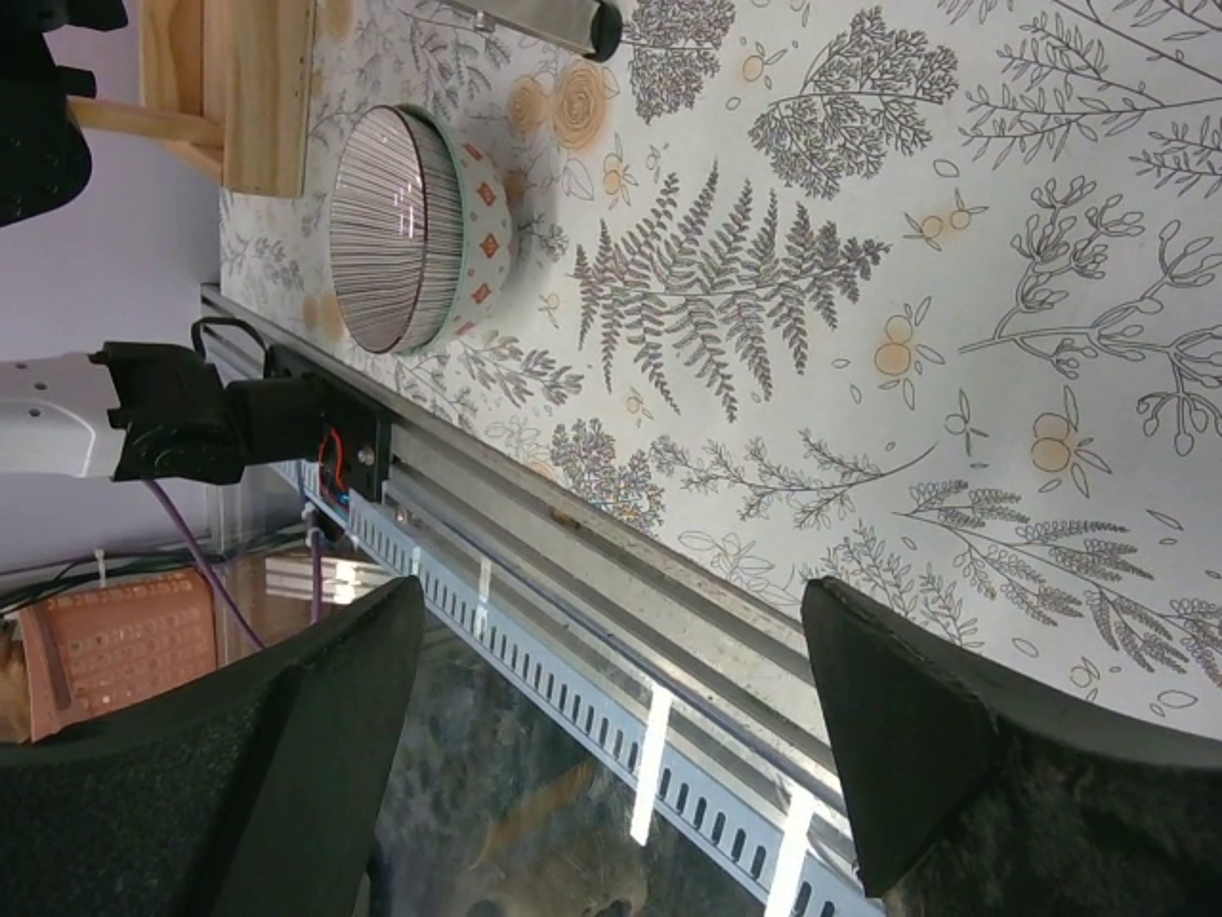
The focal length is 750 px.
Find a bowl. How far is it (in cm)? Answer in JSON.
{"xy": [388, 268], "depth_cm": 40.5}
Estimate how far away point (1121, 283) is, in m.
0.204
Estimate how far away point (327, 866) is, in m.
0.093
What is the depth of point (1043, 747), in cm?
6.0
